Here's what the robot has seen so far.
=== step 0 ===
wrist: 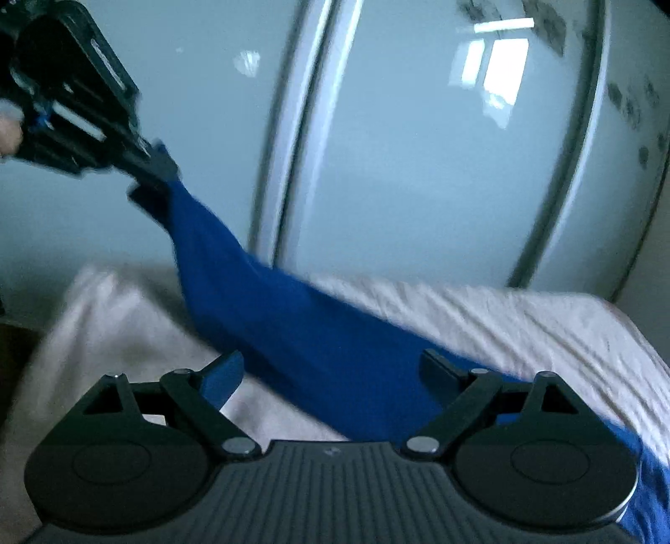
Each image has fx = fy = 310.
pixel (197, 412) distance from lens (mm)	67
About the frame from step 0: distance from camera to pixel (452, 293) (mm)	382
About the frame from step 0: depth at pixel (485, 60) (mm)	491
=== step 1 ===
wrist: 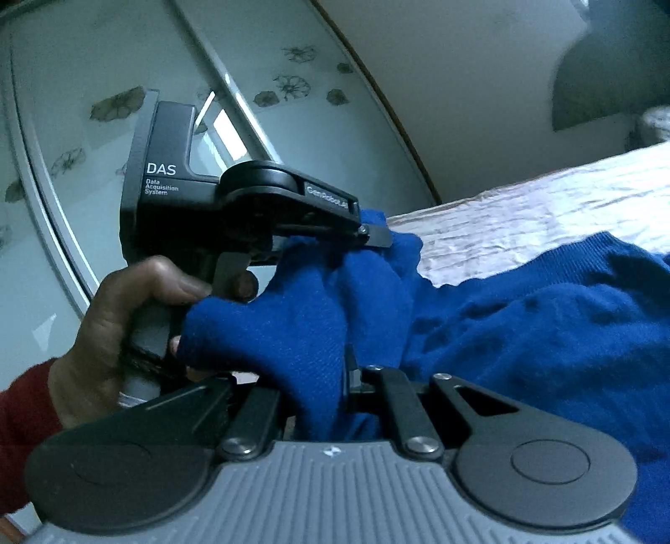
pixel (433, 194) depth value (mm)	1586
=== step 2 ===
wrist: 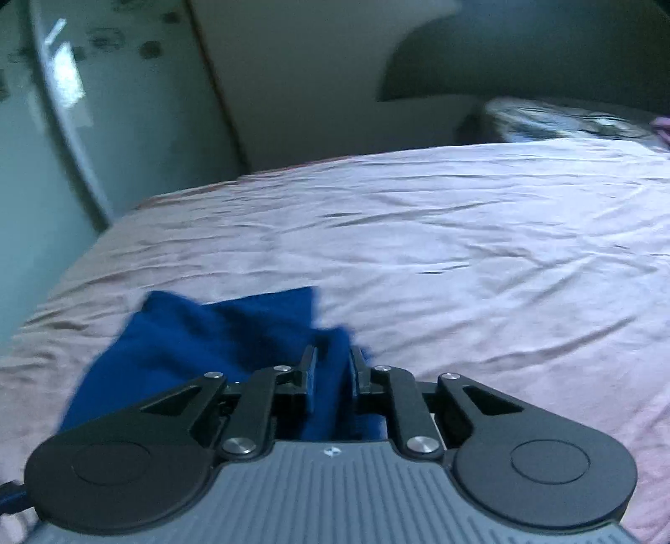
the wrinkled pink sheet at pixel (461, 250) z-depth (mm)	248
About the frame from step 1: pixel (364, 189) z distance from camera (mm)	1286
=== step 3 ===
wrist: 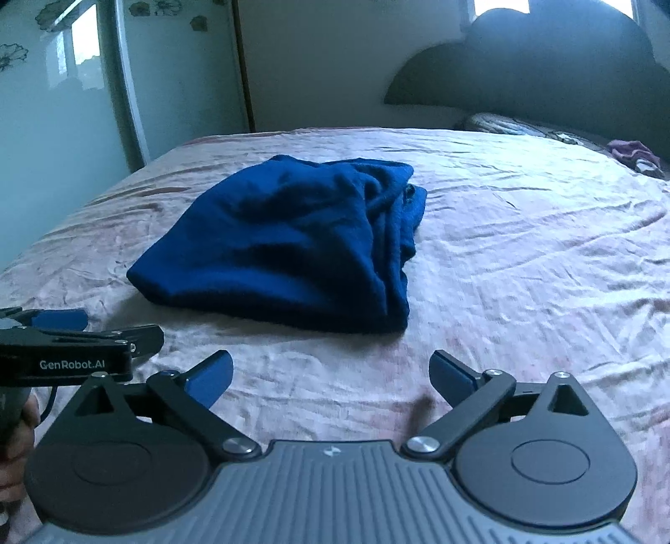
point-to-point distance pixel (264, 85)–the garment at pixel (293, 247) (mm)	1605
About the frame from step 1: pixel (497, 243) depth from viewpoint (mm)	365
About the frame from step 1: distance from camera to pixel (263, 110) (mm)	1021
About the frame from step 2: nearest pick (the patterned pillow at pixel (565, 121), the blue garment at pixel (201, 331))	blue garment
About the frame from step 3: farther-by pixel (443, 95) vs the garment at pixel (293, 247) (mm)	990
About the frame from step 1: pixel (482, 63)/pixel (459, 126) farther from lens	pixel (459, 126)
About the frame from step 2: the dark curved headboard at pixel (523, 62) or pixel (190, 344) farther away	dark curved headboard at pixel (523, 62)
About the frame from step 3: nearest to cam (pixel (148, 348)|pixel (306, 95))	pixel (148, 348)
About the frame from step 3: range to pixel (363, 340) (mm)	184
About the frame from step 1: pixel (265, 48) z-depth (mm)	1041
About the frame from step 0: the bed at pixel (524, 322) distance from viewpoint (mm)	365
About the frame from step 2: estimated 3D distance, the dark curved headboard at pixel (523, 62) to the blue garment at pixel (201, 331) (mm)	1307
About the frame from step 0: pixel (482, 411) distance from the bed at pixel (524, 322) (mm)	372
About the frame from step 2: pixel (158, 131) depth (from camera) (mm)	986
